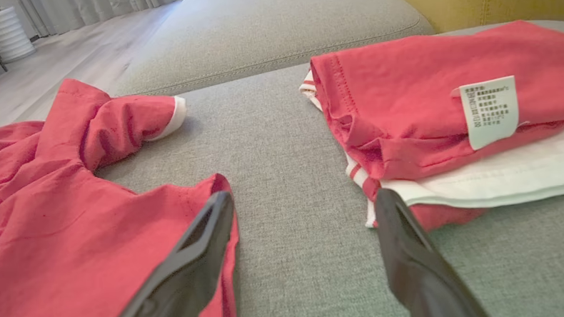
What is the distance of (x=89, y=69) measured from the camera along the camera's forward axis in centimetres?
210.3

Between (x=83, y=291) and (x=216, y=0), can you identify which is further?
(x=216, y=0)

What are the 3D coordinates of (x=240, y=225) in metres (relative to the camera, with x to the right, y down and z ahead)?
(-0.023, 0.036, 0.191)

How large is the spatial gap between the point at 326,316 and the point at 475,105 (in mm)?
125

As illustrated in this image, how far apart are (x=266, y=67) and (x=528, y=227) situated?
456 millimetres

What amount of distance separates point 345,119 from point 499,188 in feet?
0.29

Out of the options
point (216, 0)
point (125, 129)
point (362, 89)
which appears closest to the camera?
point (362, 89)

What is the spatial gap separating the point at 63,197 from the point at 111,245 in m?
0.05

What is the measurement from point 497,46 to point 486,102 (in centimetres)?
7.8

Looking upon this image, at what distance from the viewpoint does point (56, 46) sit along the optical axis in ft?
9.59

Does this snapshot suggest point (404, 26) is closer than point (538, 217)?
No

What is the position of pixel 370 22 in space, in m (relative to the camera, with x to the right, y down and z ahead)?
(0.139, -0.214, 0.556)

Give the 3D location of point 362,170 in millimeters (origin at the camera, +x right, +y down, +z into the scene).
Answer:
(43, 7, 185)

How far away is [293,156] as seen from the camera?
0.757 ft

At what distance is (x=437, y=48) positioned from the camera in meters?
0.23

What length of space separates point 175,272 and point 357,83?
0.18 m

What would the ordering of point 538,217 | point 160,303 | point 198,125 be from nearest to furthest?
point 160,303 < point 538,217 < point 198,125

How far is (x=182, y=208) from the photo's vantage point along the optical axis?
196 millimetres

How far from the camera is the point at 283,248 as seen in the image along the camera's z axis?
17.3 cm

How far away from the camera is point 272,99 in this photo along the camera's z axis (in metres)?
0.31

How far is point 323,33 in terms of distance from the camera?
554 mm

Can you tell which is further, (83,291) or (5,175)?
(5,175)

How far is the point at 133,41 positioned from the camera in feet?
8.03
